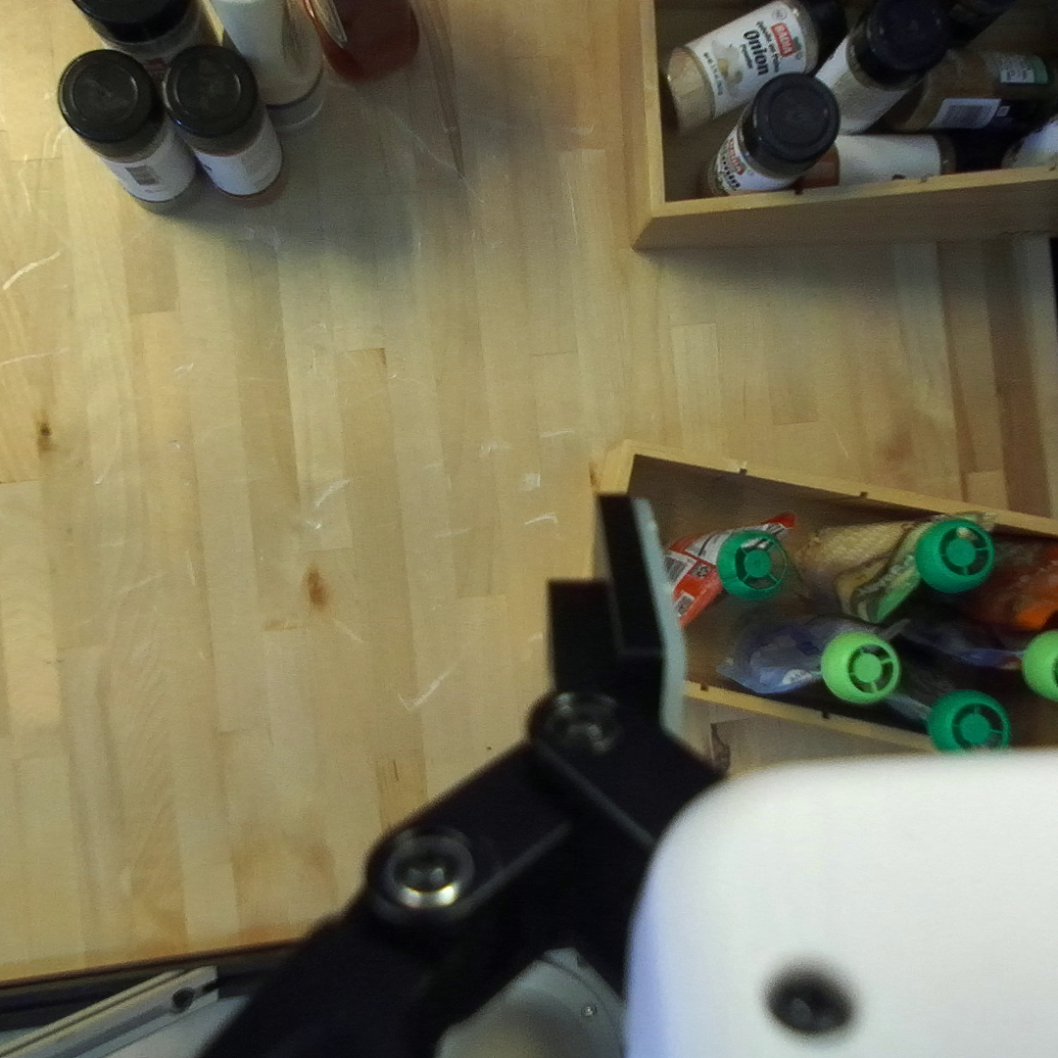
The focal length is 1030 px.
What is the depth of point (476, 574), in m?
0.60
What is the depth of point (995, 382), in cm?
62.6
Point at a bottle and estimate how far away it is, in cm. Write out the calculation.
Position in the image: (106, 97)
Edges: (72, 60), (188, 186)
Size in the image = √((188 - 72)² + (186 - 60)²) = 171 px
True size ≈ 8.6 cm
Depth = focal length · true size / size in the image = 1030 · 8.6 / 171 = 51.8 cm
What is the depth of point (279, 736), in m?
0.59
